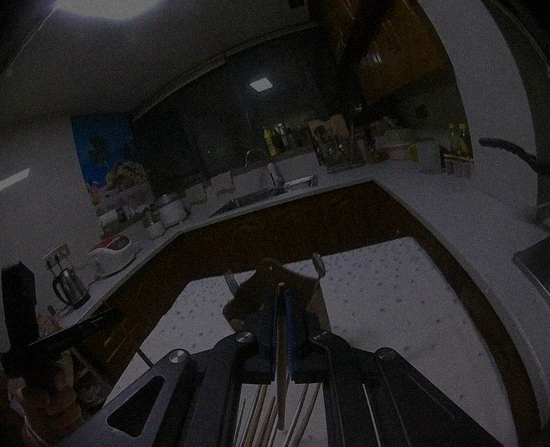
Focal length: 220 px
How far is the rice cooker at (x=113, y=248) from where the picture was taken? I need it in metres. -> Estimated at 1.04 metres.
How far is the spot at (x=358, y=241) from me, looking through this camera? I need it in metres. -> Somewhere near 1.33 metres.
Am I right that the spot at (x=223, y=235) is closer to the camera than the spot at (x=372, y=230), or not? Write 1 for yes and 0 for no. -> 0
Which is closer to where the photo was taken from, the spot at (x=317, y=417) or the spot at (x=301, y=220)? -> The closer one is the spot at (x=317, y=417).
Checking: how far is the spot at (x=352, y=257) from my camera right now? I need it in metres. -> I'd say 0.57 metres.
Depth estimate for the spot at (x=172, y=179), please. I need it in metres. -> I'd say 2.24 metres.
